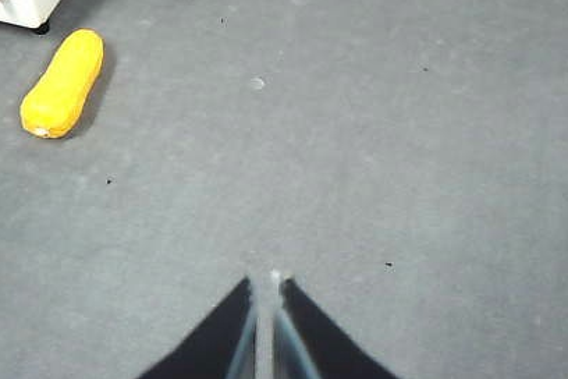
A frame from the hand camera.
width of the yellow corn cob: 1.6 in
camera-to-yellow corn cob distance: 21.2 in
